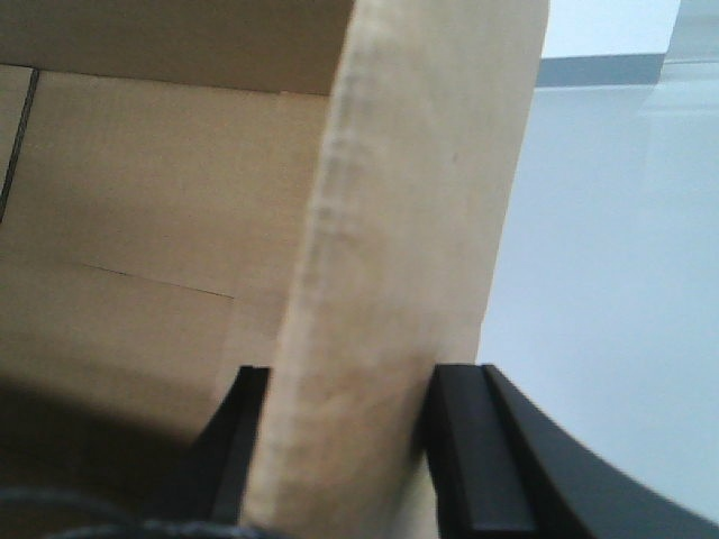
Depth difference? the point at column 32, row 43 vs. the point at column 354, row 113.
288 mm.

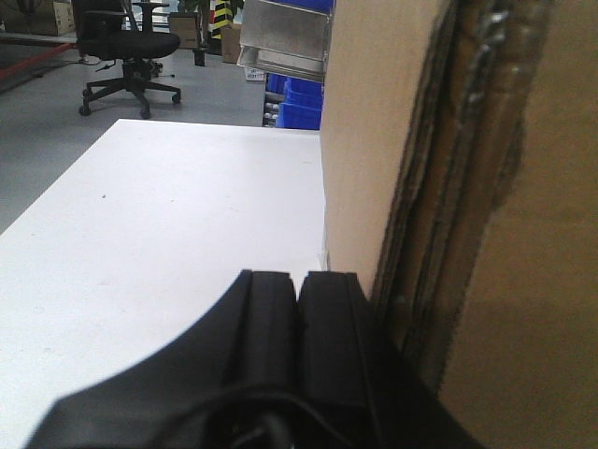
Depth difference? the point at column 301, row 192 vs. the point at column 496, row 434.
460 mm.

